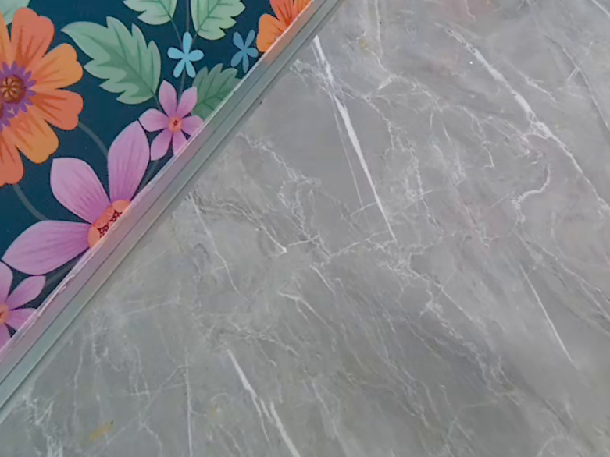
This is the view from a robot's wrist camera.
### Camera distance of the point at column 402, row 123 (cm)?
38.2 cm.

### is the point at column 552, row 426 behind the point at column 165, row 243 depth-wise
No.

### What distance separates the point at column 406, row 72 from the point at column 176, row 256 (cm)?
21.1 cm.

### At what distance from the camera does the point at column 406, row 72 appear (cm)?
41.0 cm.

